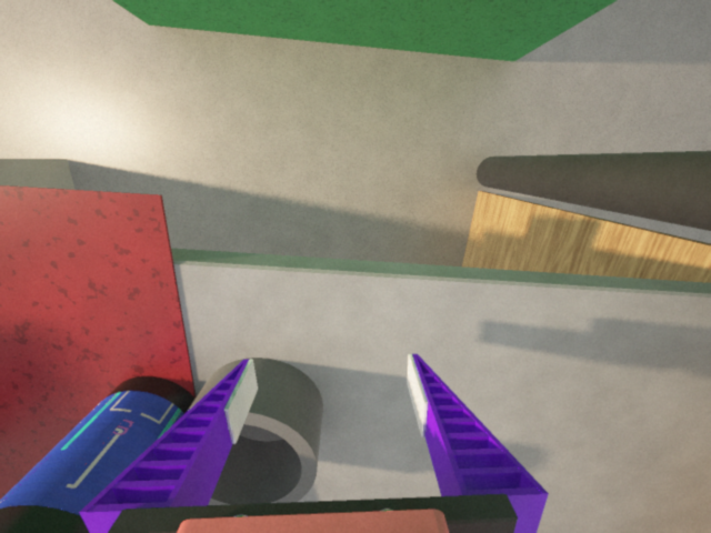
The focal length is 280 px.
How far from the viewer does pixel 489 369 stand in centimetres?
21.9

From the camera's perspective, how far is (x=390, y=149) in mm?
840

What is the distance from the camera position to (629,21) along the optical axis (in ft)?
2.441

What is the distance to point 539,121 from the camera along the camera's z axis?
2.699 feet

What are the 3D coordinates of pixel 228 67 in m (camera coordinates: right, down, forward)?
(-0.340, -0.532, 0.760)

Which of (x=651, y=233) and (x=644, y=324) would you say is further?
(x=651, y=233)

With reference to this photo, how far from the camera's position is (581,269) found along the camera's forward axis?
48.7cm

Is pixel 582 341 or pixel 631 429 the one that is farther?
pixel 631 429

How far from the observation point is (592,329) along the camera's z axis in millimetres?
208

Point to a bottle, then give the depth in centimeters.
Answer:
[92,456], 15.5 centimeters

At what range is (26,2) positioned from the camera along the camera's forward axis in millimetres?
704

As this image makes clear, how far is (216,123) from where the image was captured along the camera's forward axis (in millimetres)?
807

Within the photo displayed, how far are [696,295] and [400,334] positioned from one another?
20.9 cm

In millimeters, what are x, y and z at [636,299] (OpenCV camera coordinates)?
(197, 23, 200)

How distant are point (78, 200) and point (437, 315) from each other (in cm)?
23.4

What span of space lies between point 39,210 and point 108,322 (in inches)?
3.09

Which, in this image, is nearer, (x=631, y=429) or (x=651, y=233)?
(x=631, y=429)

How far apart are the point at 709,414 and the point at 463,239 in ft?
2.414
